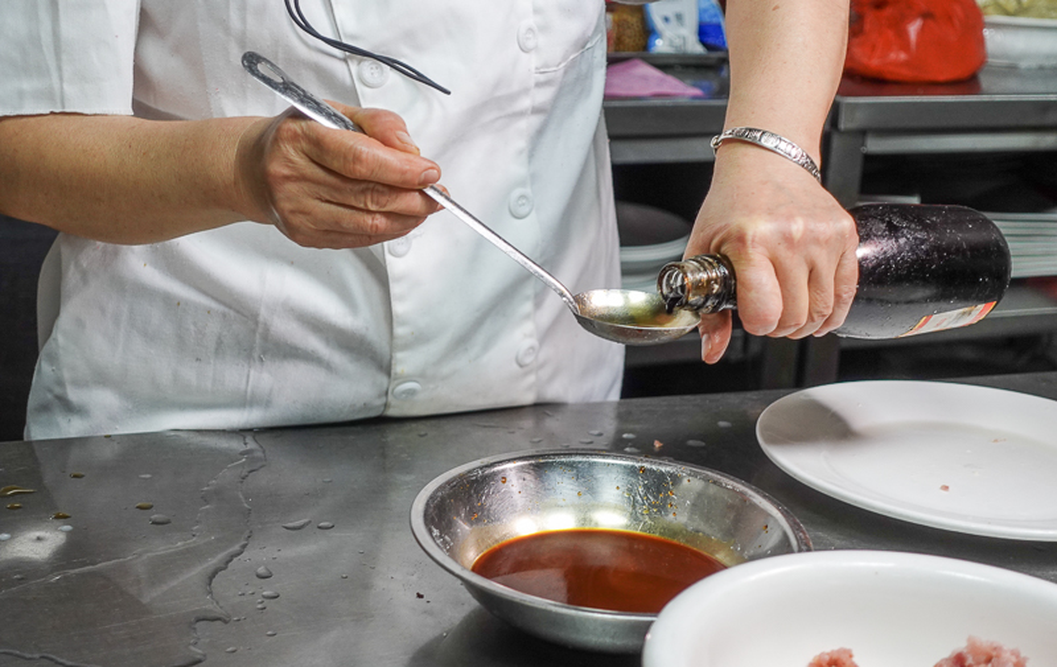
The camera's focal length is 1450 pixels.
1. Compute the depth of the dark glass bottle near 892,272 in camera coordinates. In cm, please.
82.2 centimetres
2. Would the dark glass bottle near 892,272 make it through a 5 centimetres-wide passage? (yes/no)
No
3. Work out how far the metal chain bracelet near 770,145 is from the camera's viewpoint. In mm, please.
844 millimetres
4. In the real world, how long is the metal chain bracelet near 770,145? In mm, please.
65 millimetres
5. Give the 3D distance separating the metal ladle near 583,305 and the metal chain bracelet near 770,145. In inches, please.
5.7 inches
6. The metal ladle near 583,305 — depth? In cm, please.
83.3 centimetres
